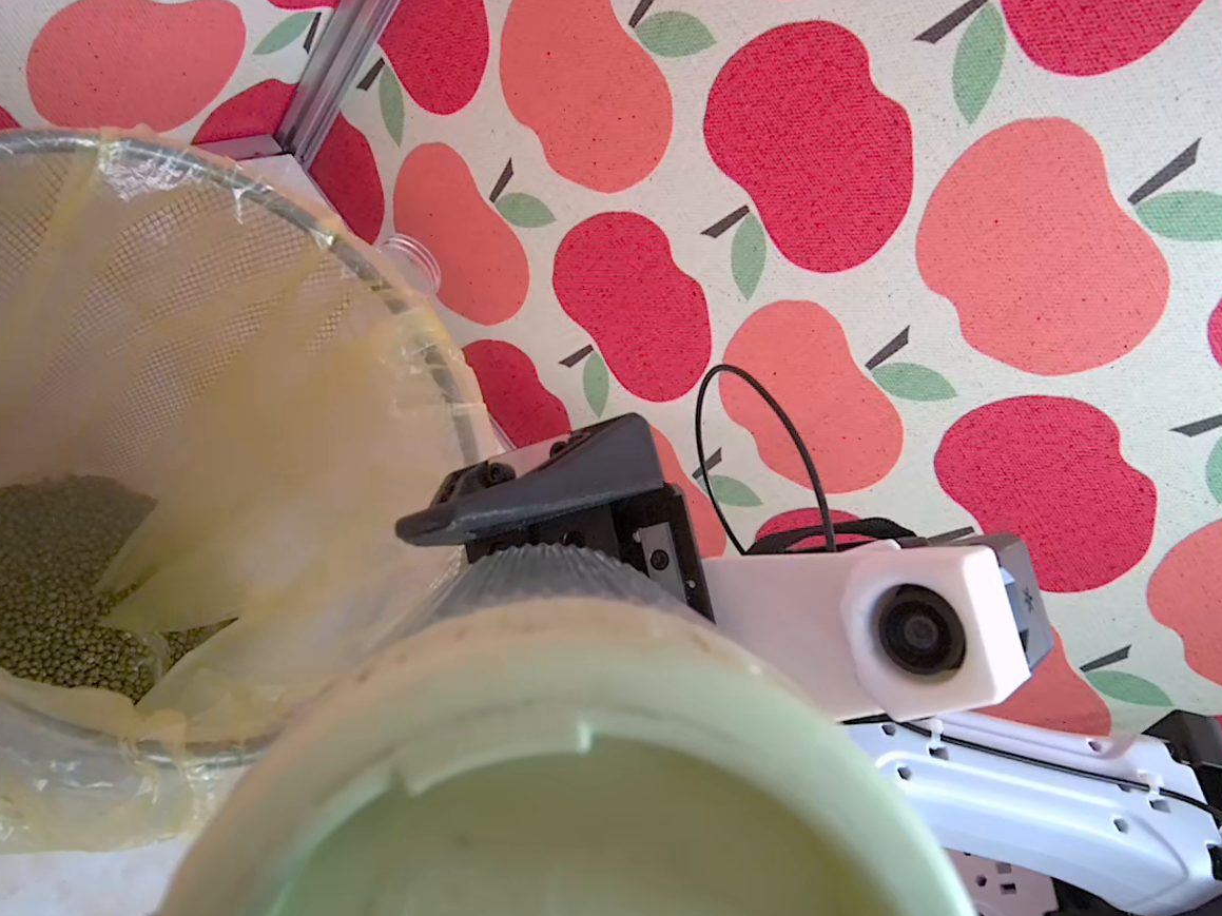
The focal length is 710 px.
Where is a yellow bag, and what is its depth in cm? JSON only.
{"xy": [43, 305], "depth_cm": 30.5}
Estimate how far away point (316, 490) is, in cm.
35.8
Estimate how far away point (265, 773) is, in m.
0.061
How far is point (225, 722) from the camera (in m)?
0.219
